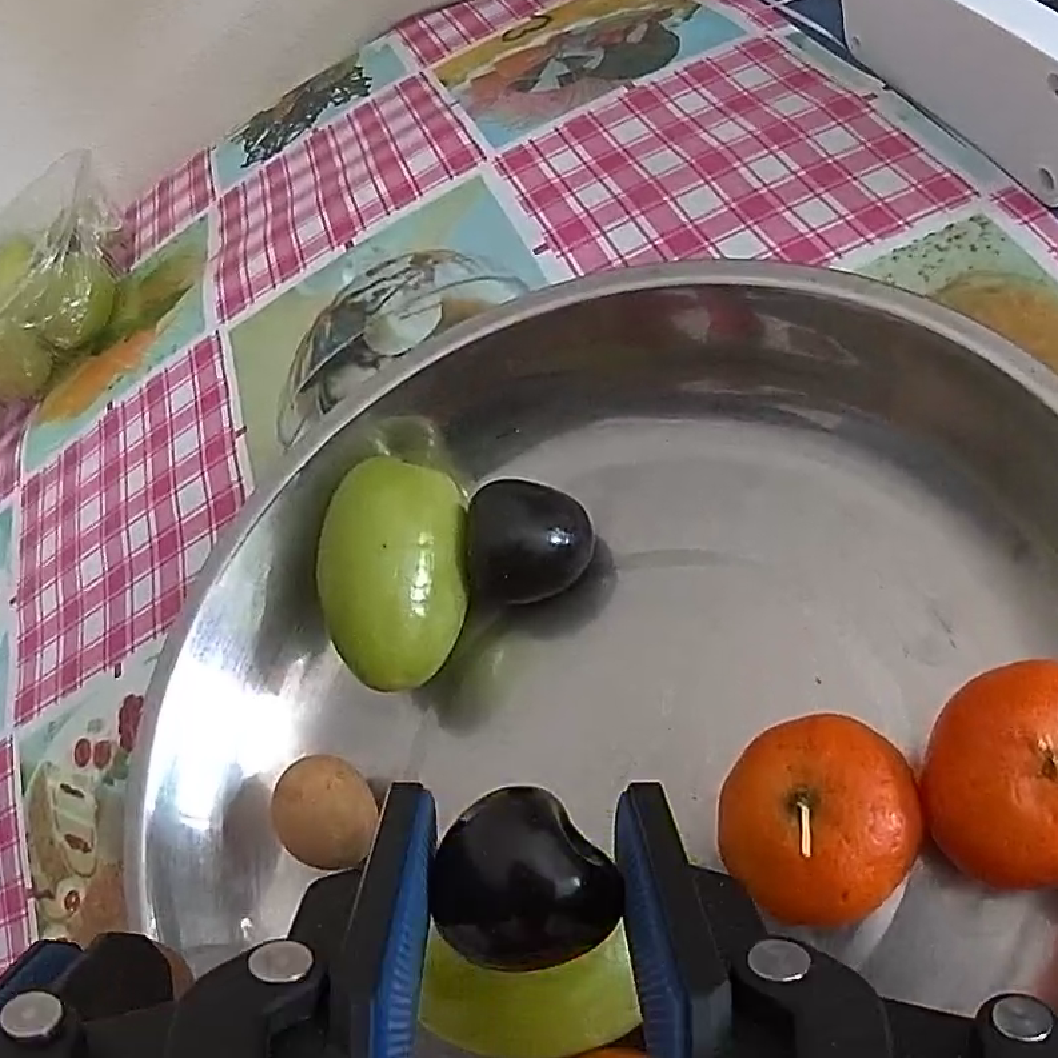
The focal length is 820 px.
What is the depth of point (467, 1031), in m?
0.133
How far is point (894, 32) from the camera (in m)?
0.199
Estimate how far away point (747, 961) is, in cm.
7.8
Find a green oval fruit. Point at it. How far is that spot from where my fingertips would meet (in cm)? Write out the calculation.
Where the fingertips would meet: at (521, 823), depth ≈ 12.9 cm
Green oval fruit: at (396, 520), depth ≈ 17.7 cm
Forward = object depth − fingertip depth = 17.7 − 12.9 = 4.8 cm
Right of the fingertips ≈ -2.7 cm
Down from the fingertips ≈ -5.3 cm
Total distance = √(forward² + right² + down²) = √(4.8² + (-2.7)² + (-5.3)²) = 7.6 cm
